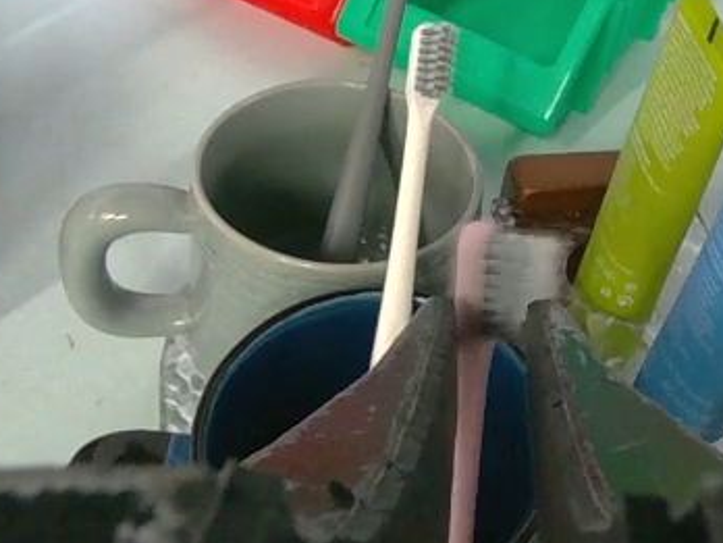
- Measure how far the point at (541,169) and the point at (229,163) are from each other. (in cm) Tell me briefly.
- Straight-line distance, the point at (541,169) to the point at (229,163): 10.5 centimeters.
- Work out how far the point at (541,169) is from the camera's viewpoint. (in cm) Tell me briefly.
- The point at (541,169) appears at a camera distance of 30.1 centimeters.
- What's the depth of the point at (350,19) in this frame, in cm? Tell me briefly.
- The z-distance from the camera to the point at (350,19) is 43.3 centimeters.
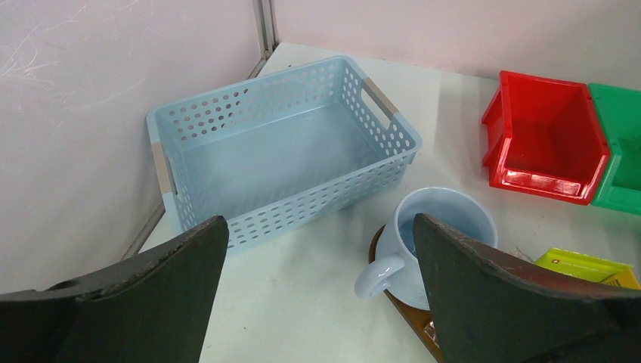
- Measure how far the point at (349,208) and the point at (440,190) are from each other. (in cm) Tell me briefly.
- Straight-line distance, the point at (349,208) to the point at (440,190): 14.6 centimeters.
- Work out how far the point at (440,190) is from the camera's viewpoint. (in cm) Tell me briefly.
- The point at (440,190) appears at a camera distance of 31.4 centimeters.
- What's the depth of the point at (320,237) in this frame, in cm? Tell me briefly.
- The z-distance from the camera to the point at (320,237) is 40.9 centimeters.
